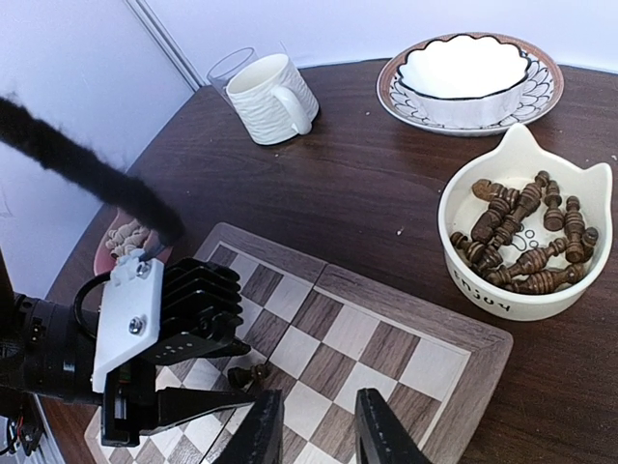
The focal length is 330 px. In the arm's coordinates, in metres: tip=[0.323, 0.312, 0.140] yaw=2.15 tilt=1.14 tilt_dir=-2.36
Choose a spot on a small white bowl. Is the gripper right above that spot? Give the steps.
Small white bowl: at (512, 164)
Going straight down, the gripper lands at: (398, 425)
Gap right in the image ≈ 0.128 m
Gap up in the image ≈ 0.164 m
Image right, in the arm's axes = (cos(yaw), sin(yaw)) = (cos(2.15), sin(2.15)) = (-0.547, 0.837)
Image up, in the arm's axes = (-sin(yaw), cos(yaw)) = (-0.837, -0.547)
Move = gap right × image right + gap up × image up = 0.128 × (-0.547, 0.837) + 0.164 × (-0.837, -0.547) = (-0.207, 0.017) m
New position = tip + move = (0.323, 0.312) + (-0.207, 0.017) = (0.116, 0.329) m
Distance to move = √((-0.207)² + 0.017²) = 0.208 m
Lined up (within 0.02 m)? 0.208 ≥ 0.02, so no
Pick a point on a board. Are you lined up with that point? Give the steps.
Board: at (335, 333)
Going straight down, the gripper lands at: (398, 425)
Gap right in the image ≈ -0.032 m
Gap up in the image ≈ 0.065 m
Image right, in the arm's axes = (cos(yaw), sin(yaw)) = (cos(2.15), sin(2.15)) = (-0.547, 0.837)
Image up, in the arm's axes = (-sin(yaw), cos(yaw)) = (-0.837, -0.547)
Move = gap right × image right + gap up × image up = -0.032 × (-0.547, 0.837) + 0.065 × (-0.837, -0.547) = (-0.037, -0.062) m
New position = tip + move = (0.323, 0.312) + (-0.037, -0.062) = (0.286, 0.250) m
Distance to move = √((-0.037)² + (-0.062)²) = 0.072 m
Lined up (within 0.02 m)? 0.072 ≥ 0.02, so no
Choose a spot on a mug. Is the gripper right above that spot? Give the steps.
Mug: at (275, 105)
Going straight down, the gripper lands at: (398, 425)
Gap right in the image ≈ -0.077 m
Gap up in the image ≈ 0.330 m
Image right, in the arm's axes = (cos(yaw), sin(yaw)) = (cos(2.15), sin(2.15)) = (-0.547, 0.837)
Image up, in the arm's axes = (-sin(yaw), cos(yaw)) = (-0.837, -0.547)
Move = gap right × image right + gap up × image up = -0.077 × (-0.547, 0.837) + 0.330 × (-0.837, -0.547) = (-0.234, -0.245) m
New position = tip + move = (0.323, 0.312) + (-0.234, -0.245) = (0.089, 0.067) m
Distance to move = √((-0.234)² + (-0.245)²) = 0.339 m
Lined up (within 0.02 m)? 0.339 ≥ 0.02, so no
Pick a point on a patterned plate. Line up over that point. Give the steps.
Patterned plate: at (544, 87)
Going straight down, the gripper lands at: (398, 425)
Gap right in the image ≈ 0.216 m
Gap up in the image ≈ 0.261 m
Image right, in the arm's axes = (cos(yaw), sin(yaw)) = (cos(2.15), sin(2.15)) = (-0.547, 0.837)
Image up, in the arm's axes = (-sin(yaw), cos(yaw)) = (-0.837, -0.547)
Move = gap right × image right + gap up × image up = 0.216 × (-0.547, 0.837) + 0.261 × (-0.837, -0.547) = (-0.337, 0.038) m
New position = tip + move = (0.323, 0.312) + (-0.337, 0.038) = (-0.014, 0.350) m
Distance to move = √((-0.337)² + 0.038²) = 0.339 m
Lined up already (within 0.02 m)? 0.339 ≥ 0.02, so no
